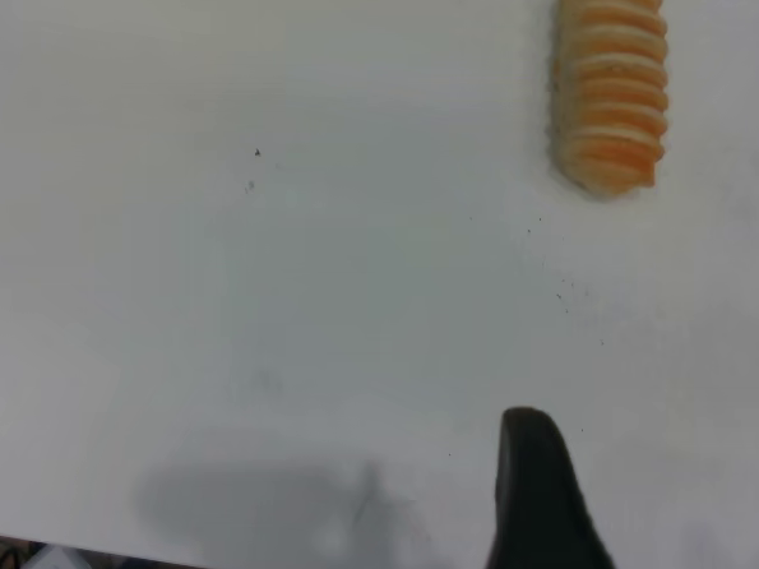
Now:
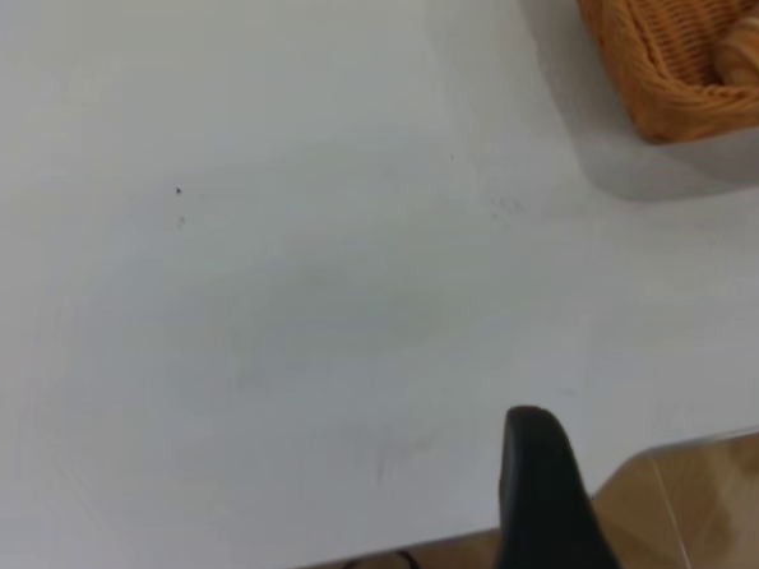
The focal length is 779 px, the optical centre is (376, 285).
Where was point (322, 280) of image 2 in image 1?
[367, 300]
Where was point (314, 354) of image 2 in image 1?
[333, 374]
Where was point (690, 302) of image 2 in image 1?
[712, 458]
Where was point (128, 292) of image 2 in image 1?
[174, 242]
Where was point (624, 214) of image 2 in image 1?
[685, 344]
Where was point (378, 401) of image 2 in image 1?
[378, 444]
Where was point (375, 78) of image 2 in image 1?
[494, 104]
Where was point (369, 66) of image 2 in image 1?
[492, 89]
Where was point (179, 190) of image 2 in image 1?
[258, 153]
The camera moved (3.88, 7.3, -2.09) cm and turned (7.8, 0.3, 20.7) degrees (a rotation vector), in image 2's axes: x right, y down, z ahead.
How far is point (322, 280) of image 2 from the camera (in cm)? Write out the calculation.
Match in image 1: (367, 300)
Lens distortion: small
Without the rotation = (367, 300) rotated by (-7.8, -0.3, -20.7) degrees = (388, 408)
Disparity in y = 408 - 280 = 128 px
Pixels from centre = 408 - 285 = 123 px
Depth = (focal length * move down - pixels from centre * move ahead) / disparity = (779 * 7.3 - 123 * (-2.09)) / 128 = (5686.7 - (-257.07)) / 128 = 5943.77 / 128 = 46.4 cm
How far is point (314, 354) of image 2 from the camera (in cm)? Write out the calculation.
Match in image 1: (333, 374)
Lens distortion: small
Without the rotation = (333, 374) rotated by (-7.8, -0.3, -20.7) degrees = (382, 492)
Disparity in y = 492 - 354 = 138 px
Pixels from centre = 492 - 285 = 207 px
Depth = (focal length * move down - pixels from centre * move ahead) / disparity = (779 * 7.3 - 207 * (-2.09)) / 138 = (5686.7 - (-432.63)) / 138 = 6119.33 / 138 = 44.3 cm
